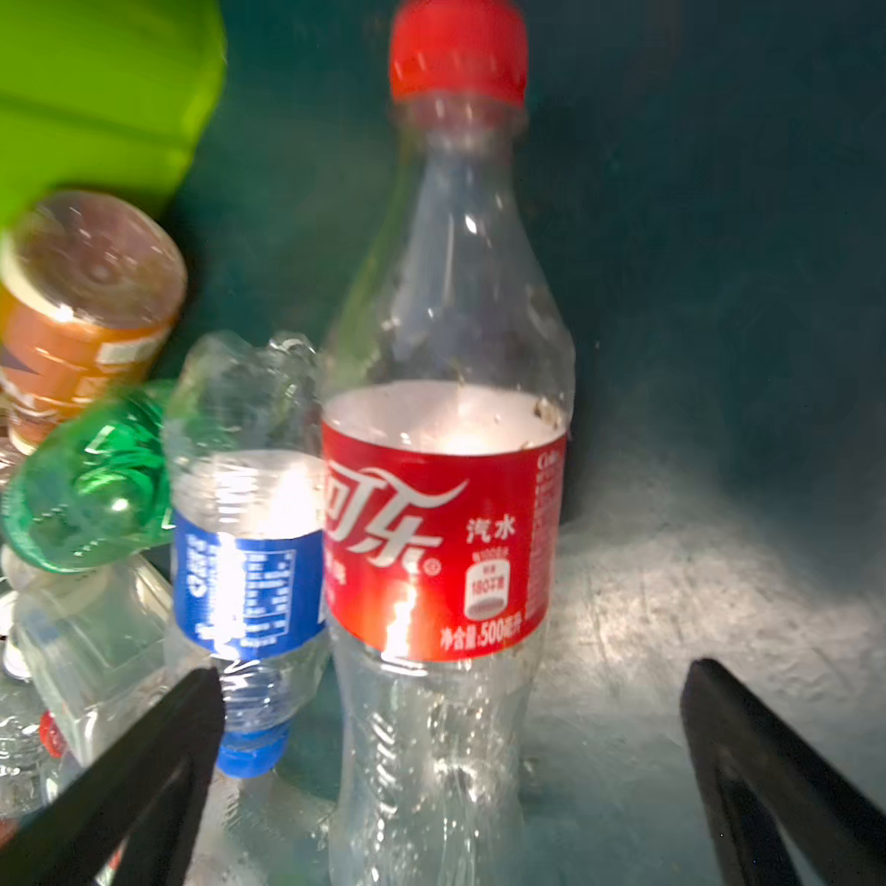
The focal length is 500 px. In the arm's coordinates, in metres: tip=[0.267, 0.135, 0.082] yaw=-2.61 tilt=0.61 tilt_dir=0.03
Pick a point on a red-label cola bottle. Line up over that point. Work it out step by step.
Red-label cola bottle: pixel (443, 521)
Where the gripper would land: (472, 640)
Gap right in the image ≈ -0.005 m
Gap up in the image ≈ 0.026 m
Image right, in the arm's axes = (cos(yaw), sin(yaw)) = (cos(-2.61), sin(-2.61)) = (-0.862, -0.507)
Image up, in the arm's axes = (-sin(yaw), cos(yaw)) = (0.507, -0.862)
Move = gap right × image right + gap up × image up = -0.005 × (-0.862, -0.507) + 0.026 × (0.507, -0.862) = (0.017, -0.020) m
Target = tip + move = (0.267, 0.135) + (0.017, -0.020) = (0.284, 0.115) m
Distance to move = √(0.017² + (-0.020)²) = 0.026 m
Lined up already (within 0.02 m)? 0.026 ≥ 0.02, so no
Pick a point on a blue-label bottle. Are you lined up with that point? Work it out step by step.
Blue-label bottle: pixel (246, 576)
Where the gripper would land: (472, 640)
Gap right in the image ≈ -0.075 m
Gap up in the image ≈ -0.007 m, after correcting for the viewing angle (in raw pixels, the point is above the landing spot)
Image right, in the arm's axes = (cos(yaw), sin(yaw)) = (cos(-2.61), sin(-2.61)) = (-0.862, -0.507)
Image up, in the arm's axes = (-sin(yaw), cos(yaw)) = (0.507, -0.862)
Move = gap right × image right + gap up × image up = -0.075 × (-0.862, -0.507) + (-0.007) × (0.507, -0.862) = (0.061, 0.044) m
Target = tip + move = (0.267, 0.135) + (0.061, 0.044) = (0.328, 0.179) m
Distance to move = √(0.061² + 0.044²) = 0.075 m
Lined up (within 0.02 m)? 0.075 ≥ 0.02, so no
